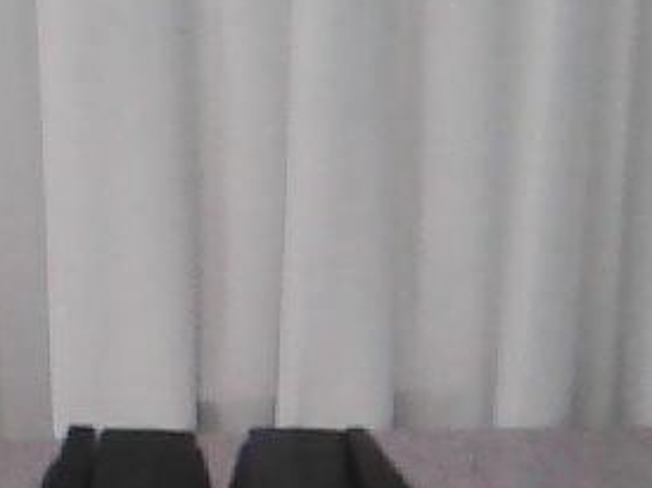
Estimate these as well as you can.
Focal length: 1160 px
Question: hey which is further back, point (x=269, y=458) or point (x=264, y=264)
1) point (x=269, y=458)
2) point (x=264, y=264)
Answer: 2

Question: What depth would a depth sensor at the camera report for point (x=17, y=195)?
1) 62.3 inches
2) 29.0 inches
Answer: 2

Question: Tell me how far into the scene point (x=233, y=53) sits, measured from the camera.
1) 47.8 inches
2) 16.6 inches
3) 28.2 inches
Answer: 3

Question: How far does point (x=650, y=150) lie from the point of view of this shot?
1) 30.4 inches
2) 15.7 inches
3) 8.1 inches
Answer: 1

Question: Along the viewing direction, how far away is point (x=435, y=323)?
1) 31.1 inches
2) 15.8 inches
Answer: 1

Question: Say the depth of point (x=451, y=254).
1) 30.5 inches
2) 18.6 inches
Answer: 1

Question: Find the distance between point (x=650, y=150) and point (x=269, y=458).
1) 27.6 inches
2) 13.5 inches
Answer: 1

